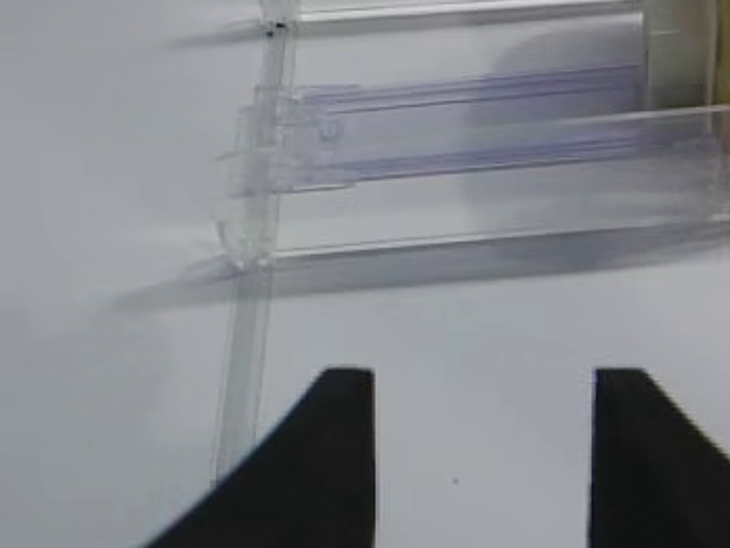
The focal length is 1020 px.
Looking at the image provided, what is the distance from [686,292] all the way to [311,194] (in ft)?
0.42

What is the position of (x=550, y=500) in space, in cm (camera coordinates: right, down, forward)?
(5.0, 6.1, 27.7)

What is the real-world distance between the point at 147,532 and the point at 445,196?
0.437ft

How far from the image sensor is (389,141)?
0.35m

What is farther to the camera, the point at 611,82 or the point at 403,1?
the point at 403,1

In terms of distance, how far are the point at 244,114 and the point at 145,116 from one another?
0.04 metres

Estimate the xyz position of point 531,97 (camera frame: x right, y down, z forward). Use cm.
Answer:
(5.7, -6.1, 34.8)

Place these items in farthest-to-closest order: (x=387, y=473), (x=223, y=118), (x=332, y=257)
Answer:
(x=223, y=118) → (x=332, y=257) → (x=387, y=473)

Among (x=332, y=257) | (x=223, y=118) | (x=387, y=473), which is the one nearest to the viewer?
(x=387, y=473)

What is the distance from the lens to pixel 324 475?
0.09 m

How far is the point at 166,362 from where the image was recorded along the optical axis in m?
0.32

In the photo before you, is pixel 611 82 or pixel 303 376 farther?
pixel 611 82

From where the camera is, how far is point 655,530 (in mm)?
86

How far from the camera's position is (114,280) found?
344 mm

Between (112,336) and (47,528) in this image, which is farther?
(112,336)

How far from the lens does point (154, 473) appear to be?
1.007ft

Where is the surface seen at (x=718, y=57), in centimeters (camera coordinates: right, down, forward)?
(10.1, -6.1, 28.2)

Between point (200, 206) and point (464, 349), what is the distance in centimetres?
10.7

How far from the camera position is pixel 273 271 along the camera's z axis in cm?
33.3

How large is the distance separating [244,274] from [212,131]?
0.06m

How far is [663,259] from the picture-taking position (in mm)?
306

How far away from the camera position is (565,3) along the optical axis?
0.37 m

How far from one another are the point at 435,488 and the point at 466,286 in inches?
2.49
